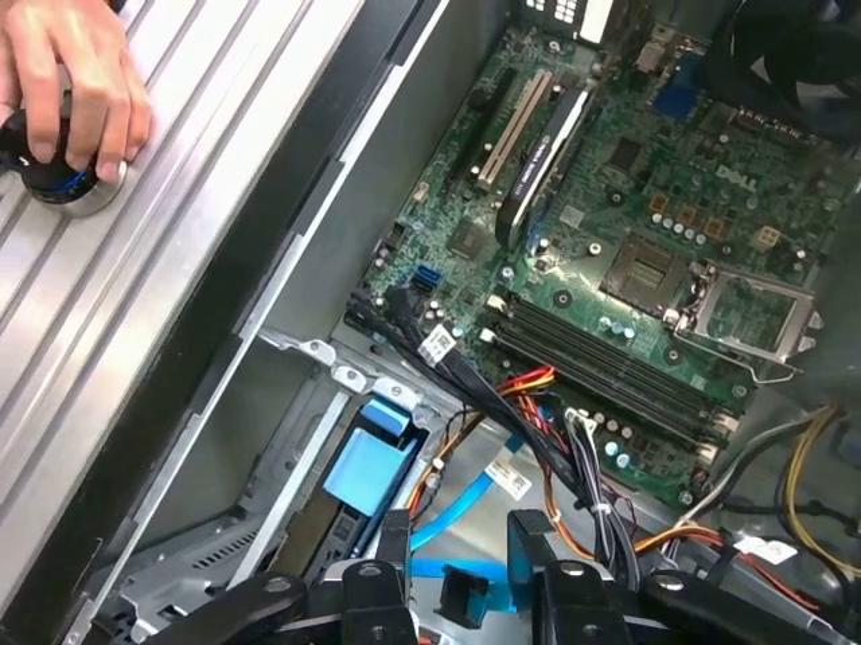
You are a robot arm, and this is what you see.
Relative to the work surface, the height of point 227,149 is 0 millimetres.
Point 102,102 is 55 millimetres above the work surface.
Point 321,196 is 166 millimetres above the work surface.
